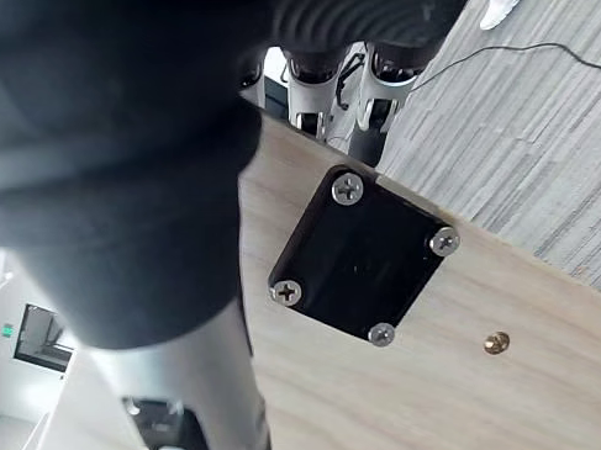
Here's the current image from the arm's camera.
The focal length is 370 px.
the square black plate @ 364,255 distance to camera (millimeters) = 112
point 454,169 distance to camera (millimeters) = 1411
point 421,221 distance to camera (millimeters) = 112
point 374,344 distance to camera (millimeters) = 122
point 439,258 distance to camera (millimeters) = 117
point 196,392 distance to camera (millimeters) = 58
